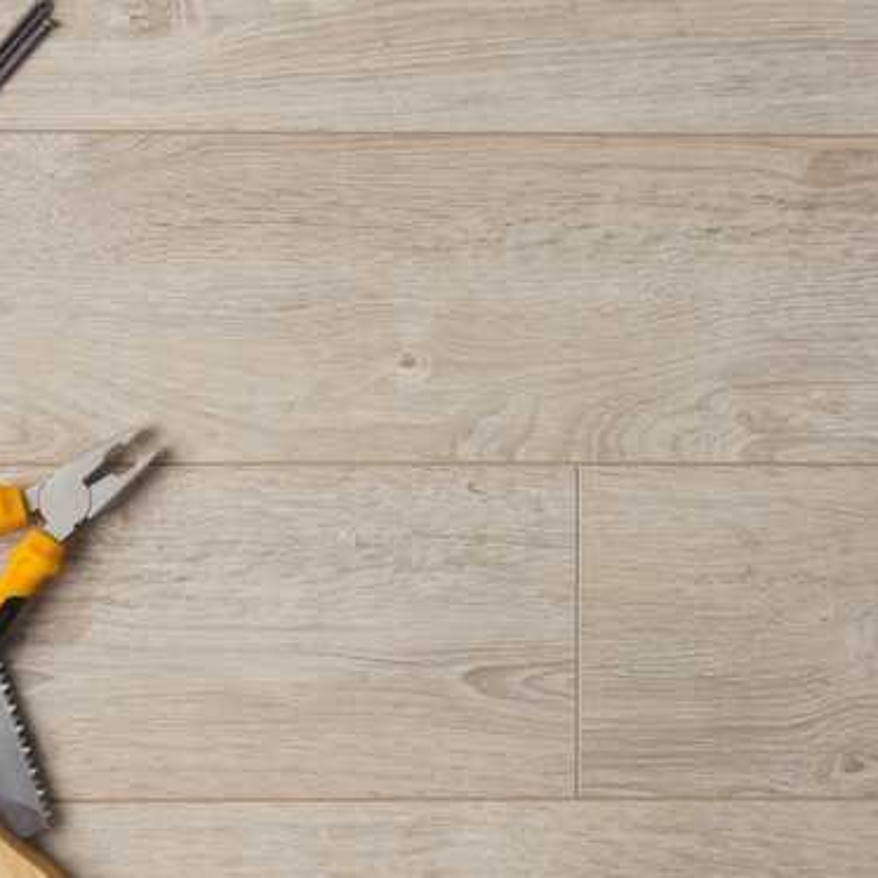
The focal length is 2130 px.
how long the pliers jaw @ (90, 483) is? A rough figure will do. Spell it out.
Two inches

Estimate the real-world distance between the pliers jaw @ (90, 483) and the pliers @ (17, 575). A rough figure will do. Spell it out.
Two inches

